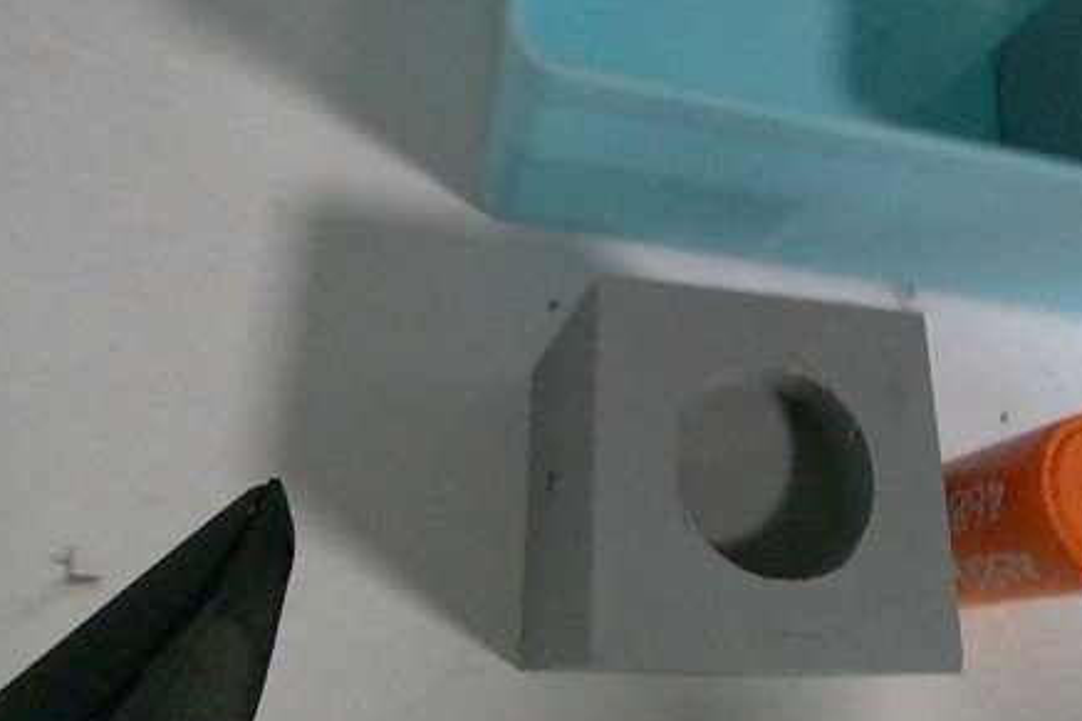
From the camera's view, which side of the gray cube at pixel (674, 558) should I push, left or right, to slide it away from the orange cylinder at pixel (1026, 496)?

right

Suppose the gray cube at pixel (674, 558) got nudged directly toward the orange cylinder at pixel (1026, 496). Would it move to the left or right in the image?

right

